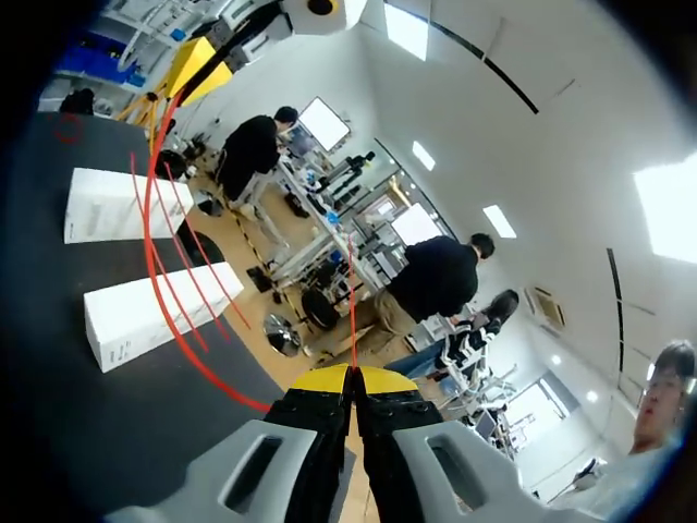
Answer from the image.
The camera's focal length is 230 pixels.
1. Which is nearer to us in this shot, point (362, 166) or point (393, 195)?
point (362, 166)
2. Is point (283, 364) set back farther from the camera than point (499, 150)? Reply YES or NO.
NO
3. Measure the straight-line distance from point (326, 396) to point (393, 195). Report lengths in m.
5.79
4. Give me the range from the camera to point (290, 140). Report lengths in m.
2.16
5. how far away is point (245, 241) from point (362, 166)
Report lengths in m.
2.67
